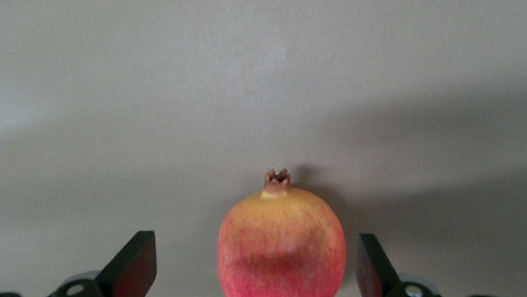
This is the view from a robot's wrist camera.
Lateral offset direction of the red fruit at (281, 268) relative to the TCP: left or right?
right
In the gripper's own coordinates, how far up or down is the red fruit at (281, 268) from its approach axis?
down: 18 mm
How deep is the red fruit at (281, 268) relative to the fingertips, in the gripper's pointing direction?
6 mm
